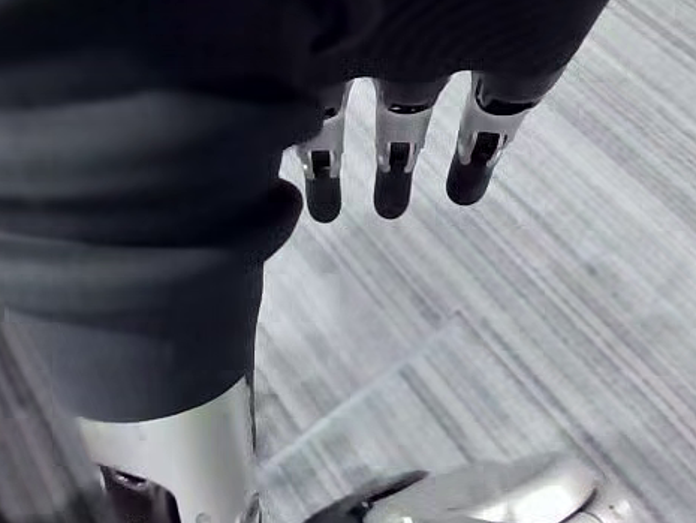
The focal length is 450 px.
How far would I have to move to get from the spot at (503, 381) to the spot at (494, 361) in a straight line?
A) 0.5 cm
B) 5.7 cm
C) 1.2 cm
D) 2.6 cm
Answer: D
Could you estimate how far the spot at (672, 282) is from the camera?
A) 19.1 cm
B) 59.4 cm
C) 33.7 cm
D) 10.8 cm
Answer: B
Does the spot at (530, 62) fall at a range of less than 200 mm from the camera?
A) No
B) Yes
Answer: B
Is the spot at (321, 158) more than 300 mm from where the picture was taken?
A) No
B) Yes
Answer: A
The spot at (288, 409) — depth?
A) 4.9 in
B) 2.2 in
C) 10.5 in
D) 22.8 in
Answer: D
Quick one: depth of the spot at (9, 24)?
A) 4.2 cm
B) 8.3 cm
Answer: A
